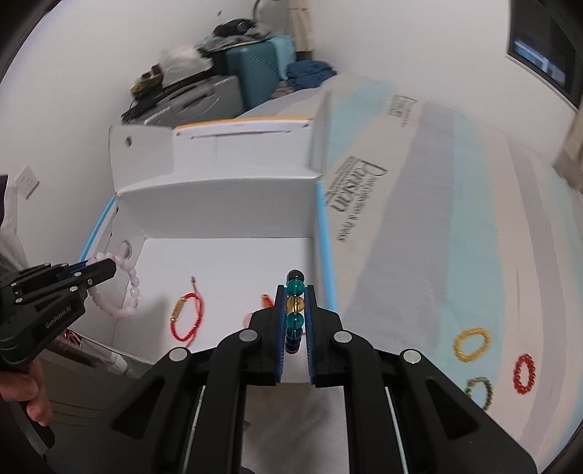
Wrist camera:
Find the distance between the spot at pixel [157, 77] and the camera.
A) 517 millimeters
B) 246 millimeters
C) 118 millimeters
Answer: A) 517 millimeters
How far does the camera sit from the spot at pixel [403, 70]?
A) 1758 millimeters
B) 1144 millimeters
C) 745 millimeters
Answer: C) 745 millimeters
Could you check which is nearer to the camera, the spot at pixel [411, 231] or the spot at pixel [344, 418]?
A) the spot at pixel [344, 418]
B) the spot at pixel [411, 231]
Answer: A) the spot at pixel [344, 418]
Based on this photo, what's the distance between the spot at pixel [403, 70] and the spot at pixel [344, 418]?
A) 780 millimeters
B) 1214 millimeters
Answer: B) 1214 millimeters
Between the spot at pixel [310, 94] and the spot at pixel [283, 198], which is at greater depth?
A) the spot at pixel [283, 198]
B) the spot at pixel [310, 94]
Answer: B) the spot at pixel [310, 94]
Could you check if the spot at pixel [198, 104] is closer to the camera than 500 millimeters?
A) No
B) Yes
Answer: A) No
